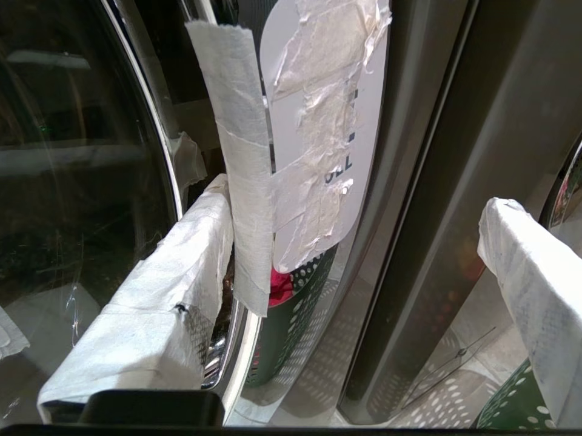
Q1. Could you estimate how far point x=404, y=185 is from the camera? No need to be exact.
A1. Roughly 0.23 m

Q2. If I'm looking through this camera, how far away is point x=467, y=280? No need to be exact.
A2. Roughly 0.32 m

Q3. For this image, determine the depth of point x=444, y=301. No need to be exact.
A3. Roughly 0.33 m

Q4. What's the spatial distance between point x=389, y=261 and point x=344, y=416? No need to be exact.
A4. Roughly 0.30 m

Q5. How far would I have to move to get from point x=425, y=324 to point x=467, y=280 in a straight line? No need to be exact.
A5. Roughly 0.06 m

